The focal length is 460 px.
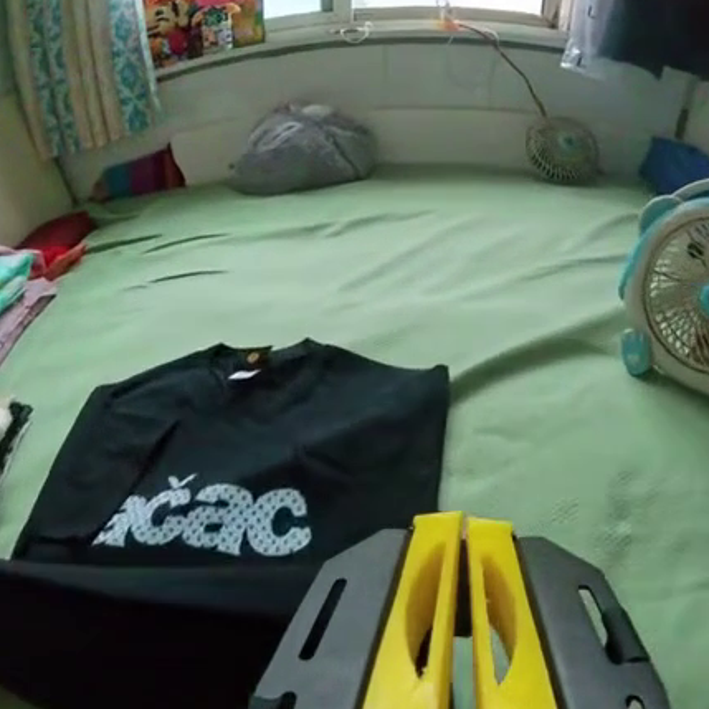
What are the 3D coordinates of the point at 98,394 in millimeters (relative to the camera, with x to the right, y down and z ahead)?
(-394, 32, 680)

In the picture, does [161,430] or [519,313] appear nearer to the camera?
[161,430]

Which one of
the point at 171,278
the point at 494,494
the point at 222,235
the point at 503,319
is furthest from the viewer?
the point at 222,235

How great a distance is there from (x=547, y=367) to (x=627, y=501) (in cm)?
22.3

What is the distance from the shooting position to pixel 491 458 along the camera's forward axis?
46.6cm

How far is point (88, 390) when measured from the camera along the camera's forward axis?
71.9cm

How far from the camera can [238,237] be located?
1135 millimetres

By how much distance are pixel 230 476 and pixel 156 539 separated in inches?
4.18

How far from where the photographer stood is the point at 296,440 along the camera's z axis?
53.1 cm

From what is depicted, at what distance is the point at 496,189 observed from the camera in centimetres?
125.4

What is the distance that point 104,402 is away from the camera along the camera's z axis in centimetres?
66.2

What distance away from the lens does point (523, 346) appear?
59.2 centimetres

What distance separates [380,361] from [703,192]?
1.553 ft

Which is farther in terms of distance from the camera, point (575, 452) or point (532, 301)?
point (532, 301)

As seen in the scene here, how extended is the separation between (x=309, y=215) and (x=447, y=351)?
2.296 feet

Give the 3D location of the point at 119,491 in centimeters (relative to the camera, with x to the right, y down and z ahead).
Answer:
(-29.2, 14.1, 52.3)

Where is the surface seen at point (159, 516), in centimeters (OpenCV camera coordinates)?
(-22.2, 15.9, 47.6)

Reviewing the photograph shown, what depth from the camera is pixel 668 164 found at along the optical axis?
117.7 cm

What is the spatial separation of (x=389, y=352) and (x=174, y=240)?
0.82 m

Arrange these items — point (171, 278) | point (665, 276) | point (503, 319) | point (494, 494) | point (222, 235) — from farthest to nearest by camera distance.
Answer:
point (222, 235) → point (171, 278) → point (503, 319) → point (665, 276) → point (494, 494)

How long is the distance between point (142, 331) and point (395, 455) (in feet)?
1.91

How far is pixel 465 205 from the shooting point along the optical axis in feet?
3.77

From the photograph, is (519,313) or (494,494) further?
(519,313)
